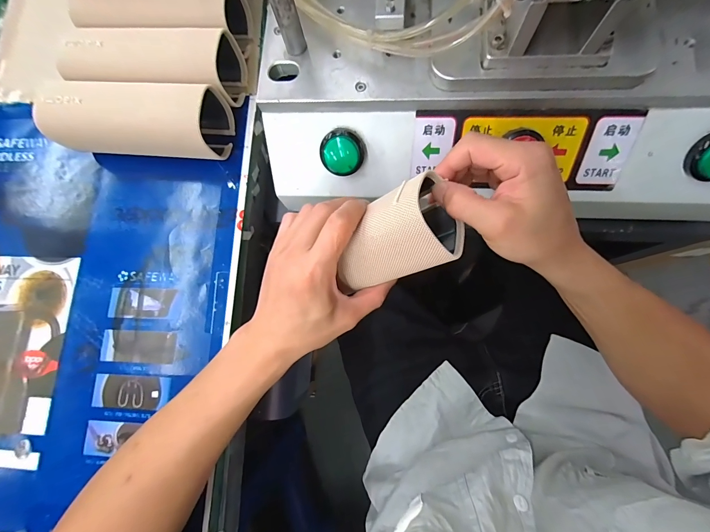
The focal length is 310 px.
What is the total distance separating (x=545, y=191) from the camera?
215 millimetres

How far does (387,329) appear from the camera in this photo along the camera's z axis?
0.486 m

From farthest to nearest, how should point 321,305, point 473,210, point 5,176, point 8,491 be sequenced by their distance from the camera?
point 5,176 → point 8,491 → point 321,305 → point 473,210

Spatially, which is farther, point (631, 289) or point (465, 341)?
point (465, 341)

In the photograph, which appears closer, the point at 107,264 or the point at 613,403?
the point at 107,264

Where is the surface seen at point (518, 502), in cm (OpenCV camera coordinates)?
(14.4, 20.8, 27.5)

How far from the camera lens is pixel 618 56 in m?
0.247

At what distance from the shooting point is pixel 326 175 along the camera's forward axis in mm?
336

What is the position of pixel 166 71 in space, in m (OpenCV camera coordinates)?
(-0.201, -0.208, 0.333)

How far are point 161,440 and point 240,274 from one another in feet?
0.532

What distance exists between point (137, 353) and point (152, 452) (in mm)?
125

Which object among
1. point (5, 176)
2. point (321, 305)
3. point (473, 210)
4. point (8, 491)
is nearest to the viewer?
point (473, 210)

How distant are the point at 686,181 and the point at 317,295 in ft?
1.198

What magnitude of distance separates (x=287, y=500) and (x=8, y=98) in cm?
94.6

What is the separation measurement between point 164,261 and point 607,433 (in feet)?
1.954

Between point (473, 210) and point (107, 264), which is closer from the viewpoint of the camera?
point (473, 210)

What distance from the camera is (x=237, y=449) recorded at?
333 mm

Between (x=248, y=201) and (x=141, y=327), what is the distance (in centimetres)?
17.9

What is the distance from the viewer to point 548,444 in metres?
0.365

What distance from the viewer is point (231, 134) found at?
0.366m

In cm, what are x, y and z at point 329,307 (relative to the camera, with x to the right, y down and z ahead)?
(-2.1, 3.3, 25.3)

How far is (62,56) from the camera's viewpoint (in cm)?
33.4

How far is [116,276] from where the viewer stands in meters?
0.350
